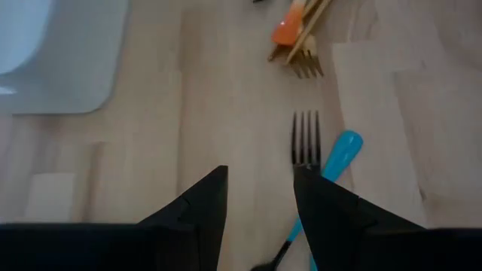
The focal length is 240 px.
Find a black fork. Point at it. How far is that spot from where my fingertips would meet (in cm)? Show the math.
Where the fingertips would meet: pixel (265, 180), depth ~ 11.0 cm
Black fork: pixel (306, 158), depth ~ 19.2 cm
Ahead = object depth - fingertip depth = 19.2 - 11.0 = 8.2 cm
Right of the fingertips ~ 4.0 cm
Down from the fingertips ~ -0.3 cm
Total distance = sqrt(ahead**2 + right**2 + down**2) = sqrt(8.2**2 + 4.0**2 + (-0.3)**2) = 9.1 cm
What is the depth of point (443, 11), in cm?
21.7
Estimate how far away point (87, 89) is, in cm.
20.3
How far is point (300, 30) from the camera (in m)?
0.213
